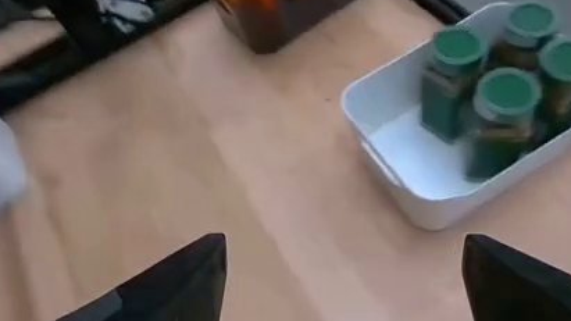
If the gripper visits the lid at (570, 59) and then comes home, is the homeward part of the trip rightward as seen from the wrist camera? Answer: no
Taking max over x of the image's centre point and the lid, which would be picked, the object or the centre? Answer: the object
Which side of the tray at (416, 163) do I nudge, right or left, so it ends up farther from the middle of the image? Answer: left
